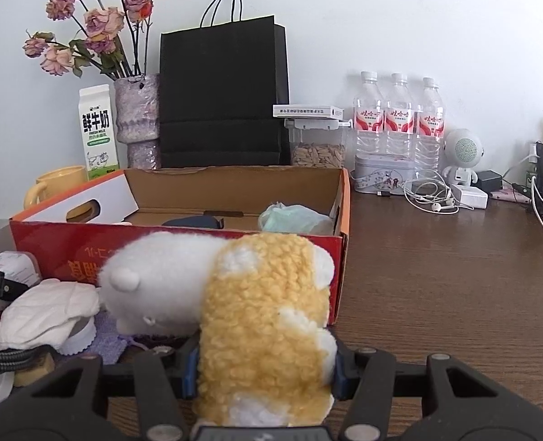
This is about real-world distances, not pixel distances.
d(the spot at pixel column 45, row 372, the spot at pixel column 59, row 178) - 400 mm.
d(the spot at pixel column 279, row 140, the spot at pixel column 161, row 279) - 511 mm.
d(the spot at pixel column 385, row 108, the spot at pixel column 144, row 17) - 480 mm.
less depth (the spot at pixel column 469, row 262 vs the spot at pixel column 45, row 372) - The spot at pixel column 45, row 372.
